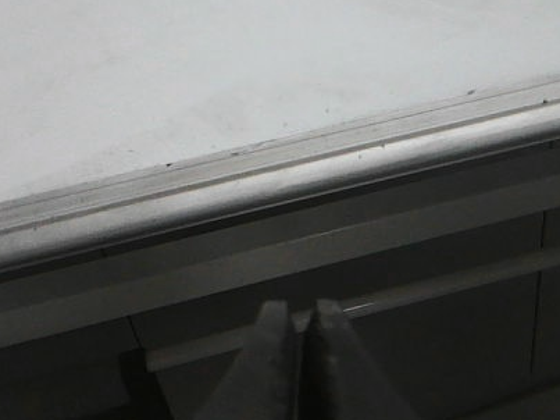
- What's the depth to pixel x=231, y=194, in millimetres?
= 225
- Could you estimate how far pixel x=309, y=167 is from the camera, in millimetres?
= 227
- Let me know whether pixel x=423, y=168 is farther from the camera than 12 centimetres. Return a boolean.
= true
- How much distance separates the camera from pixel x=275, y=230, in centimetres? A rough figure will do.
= 23
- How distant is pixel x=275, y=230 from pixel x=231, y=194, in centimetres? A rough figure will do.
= 2
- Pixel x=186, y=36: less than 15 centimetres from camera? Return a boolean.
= false
